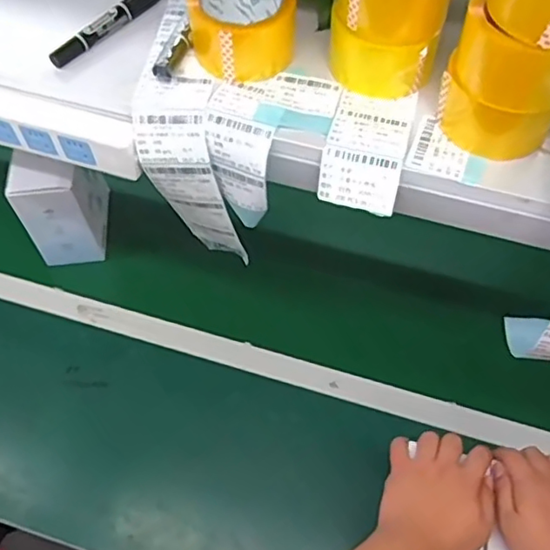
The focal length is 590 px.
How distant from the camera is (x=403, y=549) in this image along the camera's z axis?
0.521 metres

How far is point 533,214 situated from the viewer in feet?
1.629

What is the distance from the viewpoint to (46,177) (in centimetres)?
88.9

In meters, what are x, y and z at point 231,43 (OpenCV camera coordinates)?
(-0.039, -0.212, 0.542)

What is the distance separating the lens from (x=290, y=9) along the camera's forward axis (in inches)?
21.91

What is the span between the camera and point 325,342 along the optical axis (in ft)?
3.279

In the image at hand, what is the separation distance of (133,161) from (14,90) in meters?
0.143

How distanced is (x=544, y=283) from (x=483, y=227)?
454 mm

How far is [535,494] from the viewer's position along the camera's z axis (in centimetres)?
58.2

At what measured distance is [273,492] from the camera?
2.675 ft

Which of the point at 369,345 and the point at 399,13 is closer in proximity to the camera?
the point at 399,13

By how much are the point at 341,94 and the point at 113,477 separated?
23.38 inches

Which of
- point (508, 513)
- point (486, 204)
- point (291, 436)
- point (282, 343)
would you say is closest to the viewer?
point (486, 204)

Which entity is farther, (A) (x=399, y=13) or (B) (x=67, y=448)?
(B) (x=67, y=448)

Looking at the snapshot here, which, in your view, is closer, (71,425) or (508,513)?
(508,513)

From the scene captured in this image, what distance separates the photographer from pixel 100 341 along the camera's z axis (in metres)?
0.933

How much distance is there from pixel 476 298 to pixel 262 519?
49.3 centimetres

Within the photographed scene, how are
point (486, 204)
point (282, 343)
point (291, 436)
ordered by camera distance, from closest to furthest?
1. point (486, 204)
2. point (291, 436)
3. point (282, 343)

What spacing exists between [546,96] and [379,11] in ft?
0.531

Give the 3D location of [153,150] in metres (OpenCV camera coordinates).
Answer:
(-0.115, -0.120, 0.572)

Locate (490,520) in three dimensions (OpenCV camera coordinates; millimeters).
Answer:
(217, 247, 581)

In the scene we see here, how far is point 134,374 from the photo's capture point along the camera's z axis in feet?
2.940

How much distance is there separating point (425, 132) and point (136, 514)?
2.029 feet
